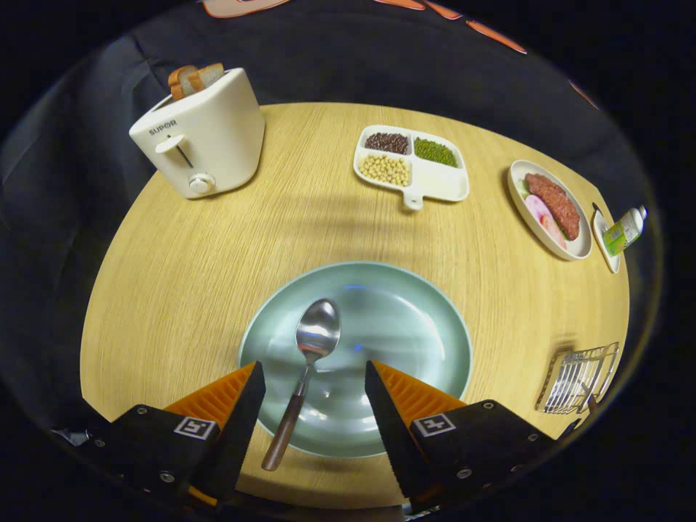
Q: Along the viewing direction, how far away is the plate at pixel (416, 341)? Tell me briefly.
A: Looks like 217 millimetres.
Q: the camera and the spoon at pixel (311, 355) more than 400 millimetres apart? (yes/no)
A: No
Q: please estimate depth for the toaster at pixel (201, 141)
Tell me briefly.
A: About 200 millimetres from the camera.
